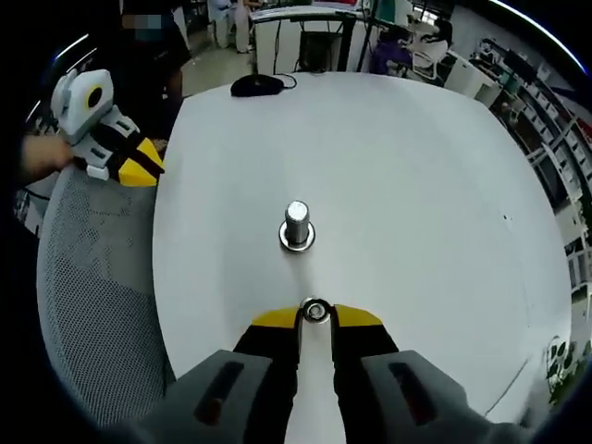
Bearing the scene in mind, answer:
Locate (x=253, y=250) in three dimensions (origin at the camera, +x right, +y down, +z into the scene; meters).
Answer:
(-0.057, 0.031, 0.204)

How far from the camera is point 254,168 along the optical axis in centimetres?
25.0

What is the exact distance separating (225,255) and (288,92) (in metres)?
0.33

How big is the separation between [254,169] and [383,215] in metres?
0.18

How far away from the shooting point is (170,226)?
21.1 centimetres

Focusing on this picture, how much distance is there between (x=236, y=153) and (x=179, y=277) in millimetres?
187

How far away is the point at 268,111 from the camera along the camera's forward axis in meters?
0.31

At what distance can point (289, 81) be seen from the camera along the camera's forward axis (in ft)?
1.18

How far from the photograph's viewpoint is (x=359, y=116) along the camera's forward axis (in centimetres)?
31.1

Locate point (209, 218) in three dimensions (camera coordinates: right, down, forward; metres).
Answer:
(-0.119, -0.003, 0.217)

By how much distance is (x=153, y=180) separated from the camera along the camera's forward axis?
0.514 ft

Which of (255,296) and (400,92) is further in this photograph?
(400,92)

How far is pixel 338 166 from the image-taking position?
0.26 m

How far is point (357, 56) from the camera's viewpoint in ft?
4.39

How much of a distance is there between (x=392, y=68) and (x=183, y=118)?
7.333 ft

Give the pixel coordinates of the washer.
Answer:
(315,311)

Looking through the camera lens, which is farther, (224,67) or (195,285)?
(224,67)

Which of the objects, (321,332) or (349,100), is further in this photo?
(349,100)
